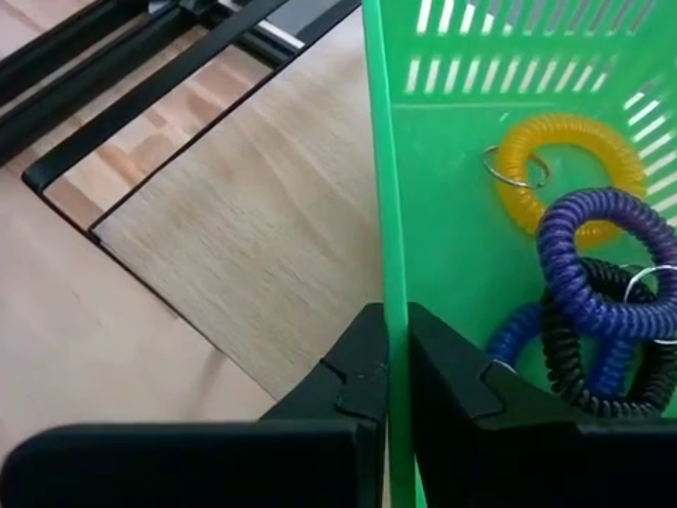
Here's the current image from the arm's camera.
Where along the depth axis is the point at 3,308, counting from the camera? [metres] The picture puts the point at 3,308 at a depth of 0.323 m.
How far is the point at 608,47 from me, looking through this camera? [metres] From the viewpoint of this photo, the point at 608,47 is 0.181 m away.
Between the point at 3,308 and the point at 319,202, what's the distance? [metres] Measured in 3D, the distance from the point at 3,308 to the point at 319,202 is 0.273 m.
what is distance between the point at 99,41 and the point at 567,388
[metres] The vector from the point at 99,41 to the point at 567,388 has a length of 0.460 m.
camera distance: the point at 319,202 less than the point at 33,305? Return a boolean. true
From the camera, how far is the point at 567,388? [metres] The point at 567,388 lies at roughly 0.140 m from the camera.
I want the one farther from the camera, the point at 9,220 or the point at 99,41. For the point at 9,220 versus the point at 99,41, the deeper object is the point at 99,41.
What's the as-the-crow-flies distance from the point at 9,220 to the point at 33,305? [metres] In the real scene, the point at 9,220 and the point at 33,305 are separated by 0.077 m, point to point.
